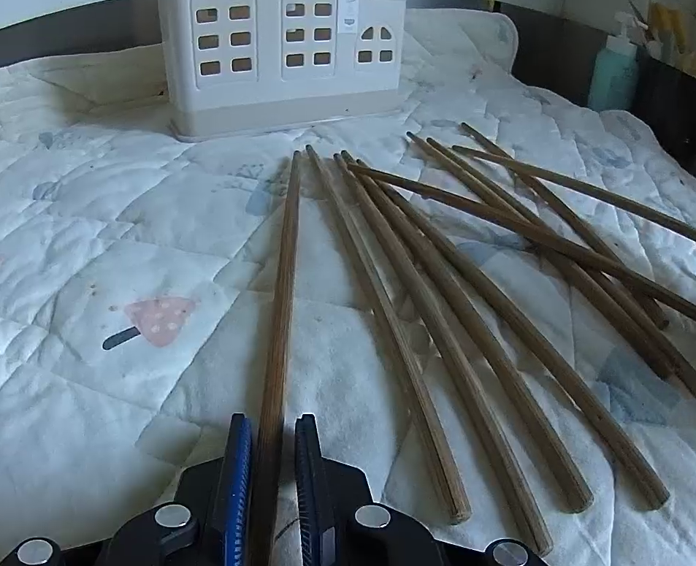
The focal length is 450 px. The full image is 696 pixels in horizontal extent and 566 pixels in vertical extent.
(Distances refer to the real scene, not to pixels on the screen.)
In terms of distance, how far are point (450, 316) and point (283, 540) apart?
106 mm

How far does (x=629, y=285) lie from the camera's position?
0.633 feet

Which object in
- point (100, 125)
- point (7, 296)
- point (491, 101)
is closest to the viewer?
point (7, 296)

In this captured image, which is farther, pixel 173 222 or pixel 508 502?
pixel 173 222

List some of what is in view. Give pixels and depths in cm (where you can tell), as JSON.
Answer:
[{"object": "white utensil holder", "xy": [283, 39], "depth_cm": 28.3}, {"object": "black caddy", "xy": [672, 98]}, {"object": "white quilted cloth", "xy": [37, 296], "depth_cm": 16.0}]

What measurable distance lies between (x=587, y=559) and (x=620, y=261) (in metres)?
0.165

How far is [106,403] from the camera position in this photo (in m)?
0.124

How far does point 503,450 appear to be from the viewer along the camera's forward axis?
12.3 centimetres

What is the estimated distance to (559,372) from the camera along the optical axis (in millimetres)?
150

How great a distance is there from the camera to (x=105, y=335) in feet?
0.481

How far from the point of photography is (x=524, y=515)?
0.356ft

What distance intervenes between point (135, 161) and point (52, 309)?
14.8 centimetres

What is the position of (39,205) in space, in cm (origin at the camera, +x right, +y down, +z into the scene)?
(-18.1, -5.0, 22.0)

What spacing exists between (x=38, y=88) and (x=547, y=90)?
0.604 meters

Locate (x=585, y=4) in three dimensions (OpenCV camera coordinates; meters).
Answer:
(0.412, -0.458, 0.563)

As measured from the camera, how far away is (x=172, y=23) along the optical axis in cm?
24.8

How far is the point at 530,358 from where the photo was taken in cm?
15.9

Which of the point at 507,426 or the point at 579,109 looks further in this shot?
the point at 579,109
